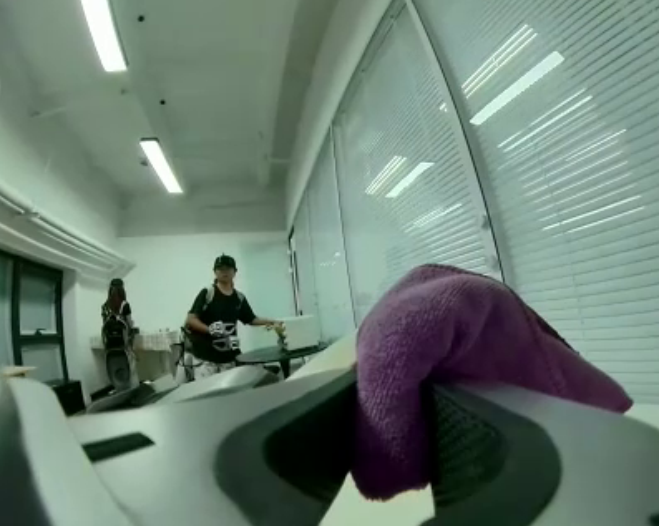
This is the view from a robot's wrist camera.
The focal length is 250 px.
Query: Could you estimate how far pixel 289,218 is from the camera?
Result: 4.36 m
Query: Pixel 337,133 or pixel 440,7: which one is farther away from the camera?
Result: Pixel 337,133
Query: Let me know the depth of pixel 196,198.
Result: 4.58 m
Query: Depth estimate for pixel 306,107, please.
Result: 2.73 m
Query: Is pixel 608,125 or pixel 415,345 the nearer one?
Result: Pixel 415,345
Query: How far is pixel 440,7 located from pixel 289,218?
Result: 3.93 m
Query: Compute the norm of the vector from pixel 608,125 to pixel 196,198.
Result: 5.38 m
